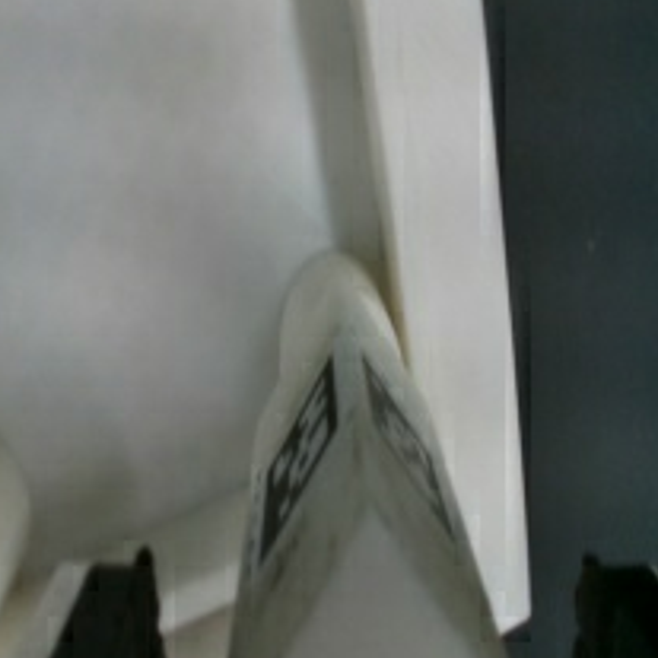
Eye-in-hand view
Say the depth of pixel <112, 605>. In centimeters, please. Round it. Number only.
7
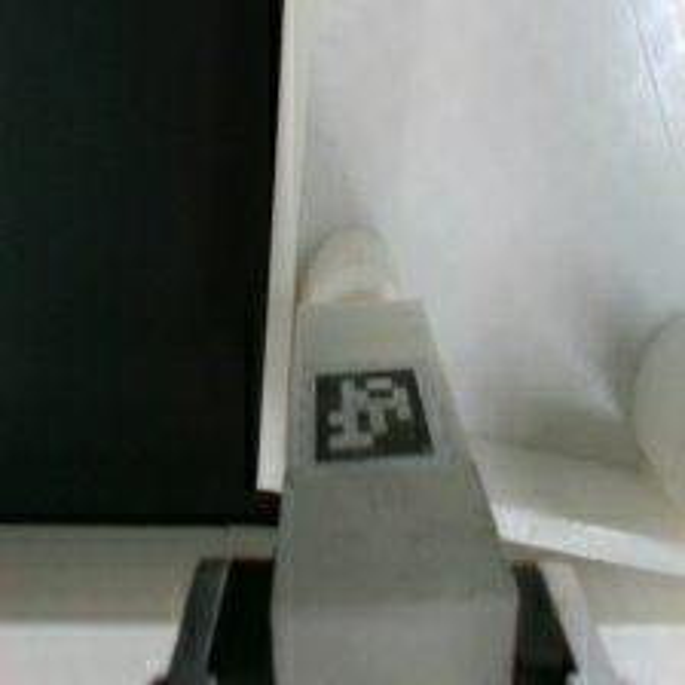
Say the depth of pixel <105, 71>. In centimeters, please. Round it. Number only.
14
